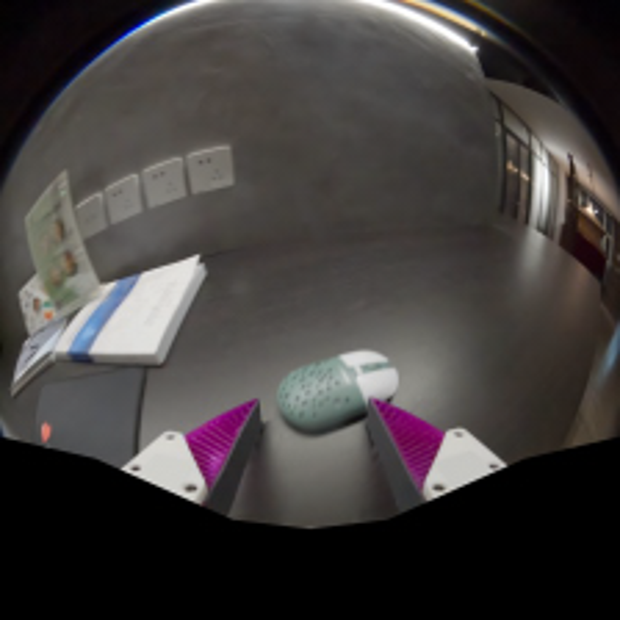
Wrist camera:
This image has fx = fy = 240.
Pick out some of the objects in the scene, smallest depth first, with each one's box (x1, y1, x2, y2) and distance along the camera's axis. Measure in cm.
1. green and white computer mouse: [277, 352, 399, 432], 18.6 cm
2. white book with blue stripe: [55, 255, 208, 365], 27.9 cm
3. white wall socket: [105, 174, 141, 224], 33.9 cm
4. white wall socket: [141, 158, 188, 208], 36.6 cm
5. white wall socket: [188, 147, 235, 194], 38.7 cm

